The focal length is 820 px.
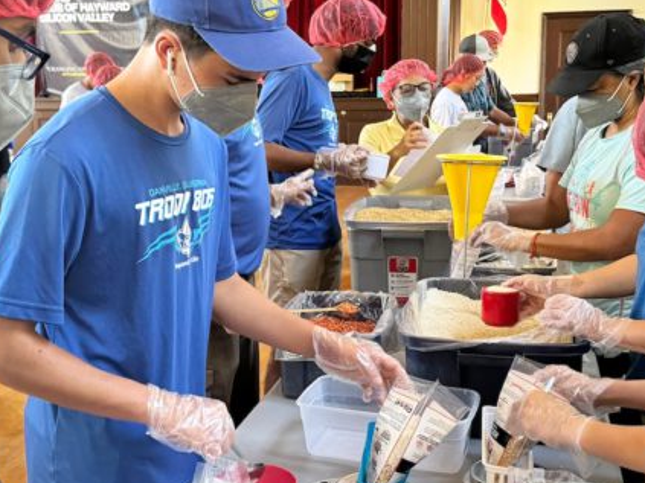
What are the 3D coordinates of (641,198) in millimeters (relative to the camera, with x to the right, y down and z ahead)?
(698, -93, 1827)

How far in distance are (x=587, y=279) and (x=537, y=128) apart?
4184 millimetres

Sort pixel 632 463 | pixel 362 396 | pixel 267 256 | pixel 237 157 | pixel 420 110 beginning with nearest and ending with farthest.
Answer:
pixel 632 463 → pixel 362 396 → pixel 237 157 → pixel 267 256 → pixel 420 110

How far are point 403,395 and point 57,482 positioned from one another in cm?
51

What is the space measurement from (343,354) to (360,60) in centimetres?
191

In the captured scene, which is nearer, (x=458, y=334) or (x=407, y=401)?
(x=407, y=401)

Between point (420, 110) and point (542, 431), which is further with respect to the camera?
point (420, 110)

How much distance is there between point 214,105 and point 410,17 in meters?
6.48

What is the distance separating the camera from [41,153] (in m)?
1.05

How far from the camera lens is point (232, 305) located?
1.46 m

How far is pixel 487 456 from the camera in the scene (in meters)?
1.24

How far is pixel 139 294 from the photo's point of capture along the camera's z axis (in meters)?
1.13

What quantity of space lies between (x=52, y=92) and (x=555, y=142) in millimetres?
6652

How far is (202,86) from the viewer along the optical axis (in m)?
1.23

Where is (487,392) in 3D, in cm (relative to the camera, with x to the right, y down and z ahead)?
(29, 27, 146)

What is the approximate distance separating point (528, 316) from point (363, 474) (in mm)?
655

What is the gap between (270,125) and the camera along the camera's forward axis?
2.77m

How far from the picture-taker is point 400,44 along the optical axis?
770 centimetres

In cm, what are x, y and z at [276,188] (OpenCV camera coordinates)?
(-15, -17, 270)

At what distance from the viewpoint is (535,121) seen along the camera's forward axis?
6.07 meters

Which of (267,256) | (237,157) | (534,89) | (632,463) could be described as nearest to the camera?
(632,463)

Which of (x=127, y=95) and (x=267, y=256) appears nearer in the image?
(x=127, y=95)

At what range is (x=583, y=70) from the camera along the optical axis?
2.10m
